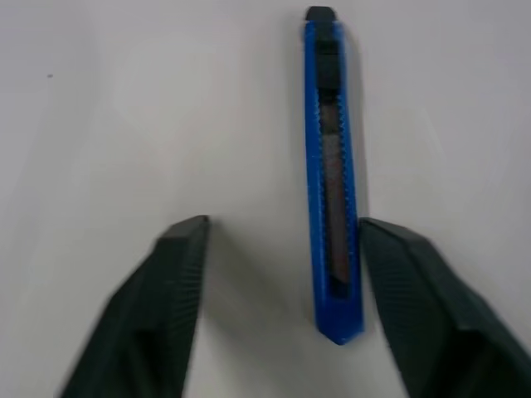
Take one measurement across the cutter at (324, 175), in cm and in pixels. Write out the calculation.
Physical size ~ 1.4 cm
Opposite edges: (307, 176), (353, 174)
Size in the image = sqrt((353 - 307)**2 + (176 - 174)**2) = 46 px
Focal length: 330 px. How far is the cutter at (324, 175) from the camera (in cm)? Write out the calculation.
Distance = focal length * physical size / size in the image = 330 * 1.4 / 46 = 10.0 cm
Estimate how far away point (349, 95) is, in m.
0.11
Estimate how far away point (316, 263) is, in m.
0.10
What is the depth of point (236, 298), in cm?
9.9
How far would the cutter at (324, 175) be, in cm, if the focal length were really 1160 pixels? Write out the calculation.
Distance = focal length * physical size / size in the image = 1160 * 1.4 / 46 = 35.3 cm
